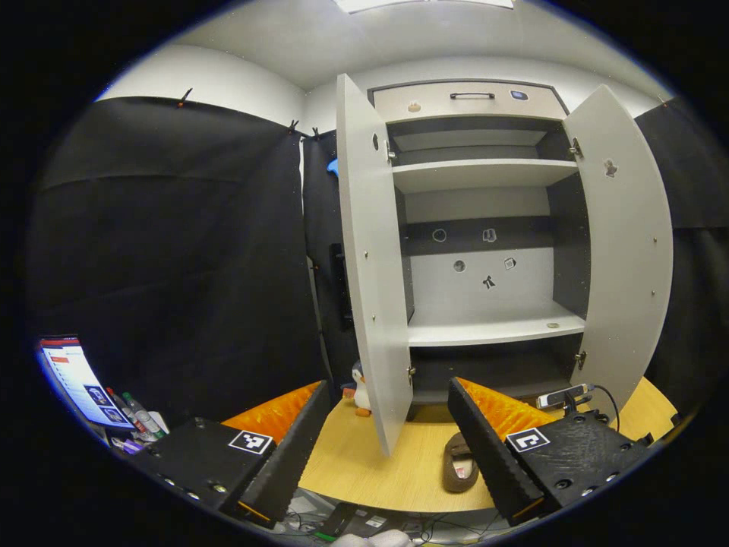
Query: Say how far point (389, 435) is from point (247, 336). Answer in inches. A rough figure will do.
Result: Close to 28 in.
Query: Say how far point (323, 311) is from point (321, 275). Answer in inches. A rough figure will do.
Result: Close to 9 in.
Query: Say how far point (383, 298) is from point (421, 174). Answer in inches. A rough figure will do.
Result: Close to 15 in.
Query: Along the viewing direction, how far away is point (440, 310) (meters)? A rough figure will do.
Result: I'd estimate 0.76 m.
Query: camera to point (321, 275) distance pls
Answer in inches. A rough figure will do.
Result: About 49 in from the camera.
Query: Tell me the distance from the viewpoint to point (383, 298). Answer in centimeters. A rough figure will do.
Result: I'd say 39 cm.
